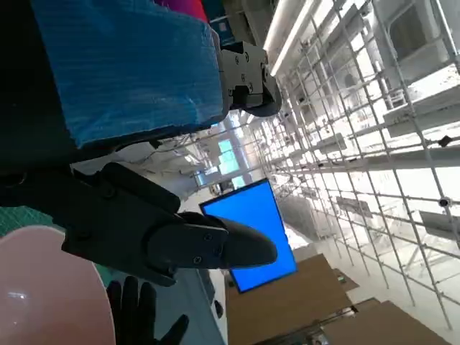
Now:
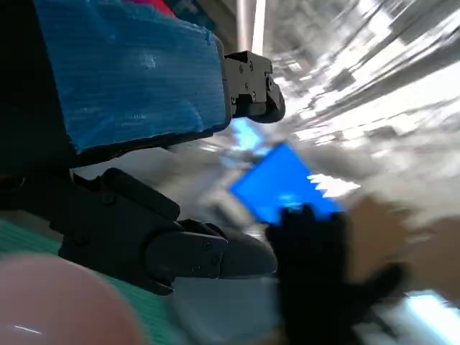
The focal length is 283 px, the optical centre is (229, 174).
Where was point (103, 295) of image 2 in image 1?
[72, 269]
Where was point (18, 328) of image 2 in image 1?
out of view
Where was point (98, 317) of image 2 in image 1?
[59, 290]
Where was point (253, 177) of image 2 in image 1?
[227, 203]
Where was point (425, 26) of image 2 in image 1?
[414, 127]
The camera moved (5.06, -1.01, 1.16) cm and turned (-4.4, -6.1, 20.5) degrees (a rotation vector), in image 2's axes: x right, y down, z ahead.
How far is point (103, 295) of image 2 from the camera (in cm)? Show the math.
Same point in image 1: (72, 269)
Lens distortion: small
Without the rotation = (72, 269) rotated by (4.4, 6.1, -20.5) degrees = (148, 282)
Disparity in x = 148 - 103 = 45 px
Pixels from centre = 148 - 229 = -81 px
Depth = (focal length * move right - pixels from centre * move ahead) / disparity = (283 * 5.06 - (-81) * 1.16) / 45 = (1431.98 - (-93.96)) / 45 = 1525.94 / 45 = 33.9 cm
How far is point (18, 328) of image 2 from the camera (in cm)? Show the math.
Same point in image 1: out of view, so can't triangulate
Depth by eye: about 28.3 cm
